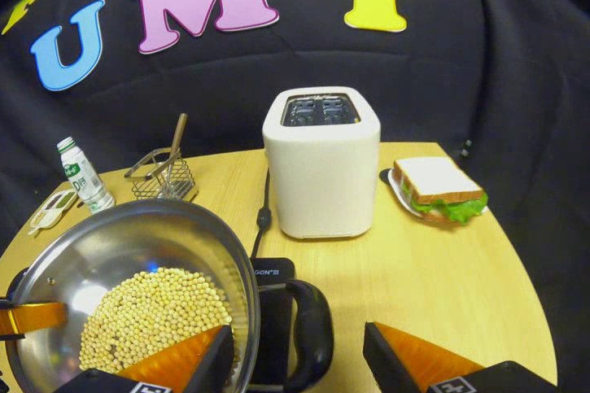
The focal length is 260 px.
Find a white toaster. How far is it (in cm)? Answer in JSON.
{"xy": [321, 163], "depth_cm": 26.3}
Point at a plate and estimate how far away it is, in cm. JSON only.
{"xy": [400, 196], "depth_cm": 38.1}
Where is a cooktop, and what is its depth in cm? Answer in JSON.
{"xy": [271, 272], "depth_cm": 26.1}
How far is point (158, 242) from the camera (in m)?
0.258
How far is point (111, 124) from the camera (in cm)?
62.4
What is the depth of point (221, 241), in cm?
20.3
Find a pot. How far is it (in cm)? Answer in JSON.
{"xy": [131, 251], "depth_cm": 26.1}
